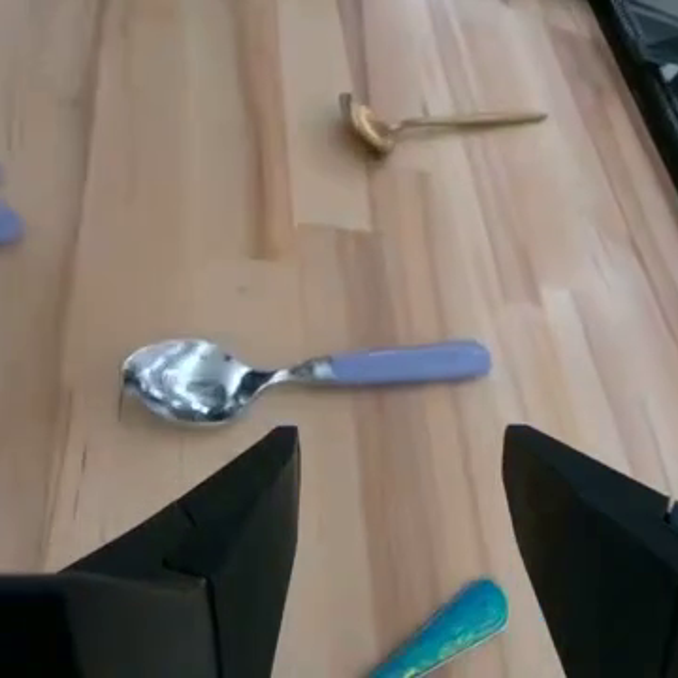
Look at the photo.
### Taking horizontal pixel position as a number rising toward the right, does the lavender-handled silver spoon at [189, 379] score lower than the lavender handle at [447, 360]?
yes

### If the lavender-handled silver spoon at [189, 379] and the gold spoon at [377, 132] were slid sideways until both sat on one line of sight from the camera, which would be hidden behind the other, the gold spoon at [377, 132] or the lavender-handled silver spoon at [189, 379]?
the gold spoon

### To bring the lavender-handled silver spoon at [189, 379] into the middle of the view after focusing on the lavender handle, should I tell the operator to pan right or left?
left

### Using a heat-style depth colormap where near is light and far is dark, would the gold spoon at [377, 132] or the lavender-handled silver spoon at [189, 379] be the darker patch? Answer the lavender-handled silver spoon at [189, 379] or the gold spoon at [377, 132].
the gold spoon

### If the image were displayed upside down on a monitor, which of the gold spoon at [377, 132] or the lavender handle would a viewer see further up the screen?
the lavender handle

